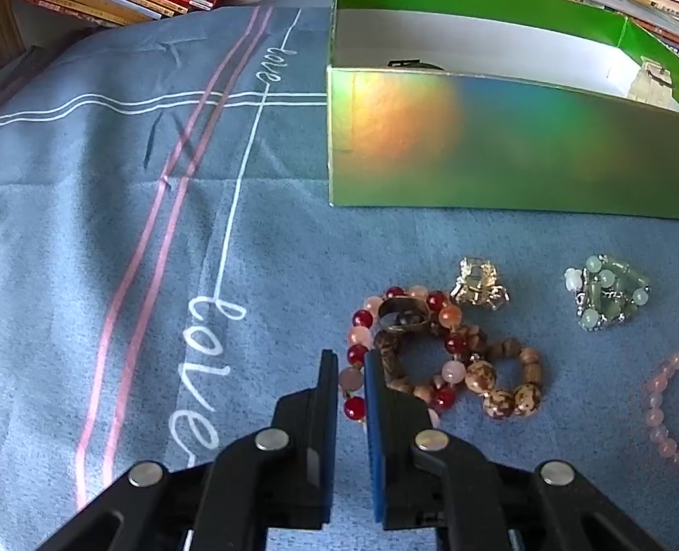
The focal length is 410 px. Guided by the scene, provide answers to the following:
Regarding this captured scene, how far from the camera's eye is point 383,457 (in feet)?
0.255

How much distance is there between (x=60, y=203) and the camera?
0.203 meters

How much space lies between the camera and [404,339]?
6.11 inches

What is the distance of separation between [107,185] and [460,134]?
0.196 m

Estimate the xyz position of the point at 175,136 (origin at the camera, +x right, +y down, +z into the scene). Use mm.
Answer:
(-107, -90, 240)

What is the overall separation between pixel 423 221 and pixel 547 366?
90mm

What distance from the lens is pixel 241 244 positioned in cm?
18.5

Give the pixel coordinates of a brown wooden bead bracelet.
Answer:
[508, 381]

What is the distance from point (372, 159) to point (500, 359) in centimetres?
9.9

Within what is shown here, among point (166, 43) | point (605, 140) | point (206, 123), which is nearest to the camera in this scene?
point (605, 140)

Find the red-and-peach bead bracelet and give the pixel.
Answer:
(358, 361)

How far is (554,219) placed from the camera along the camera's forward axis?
0.635ft

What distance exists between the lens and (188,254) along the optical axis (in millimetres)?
182

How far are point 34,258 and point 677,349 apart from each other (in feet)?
1.112

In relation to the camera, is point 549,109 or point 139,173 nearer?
point 549,109

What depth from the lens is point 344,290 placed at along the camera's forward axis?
0.170 metres

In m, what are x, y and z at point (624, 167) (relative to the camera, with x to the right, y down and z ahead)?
(0.144, -0.053, 0.165)

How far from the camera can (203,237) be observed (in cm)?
18.9

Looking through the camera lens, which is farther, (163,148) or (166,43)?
(166,43)
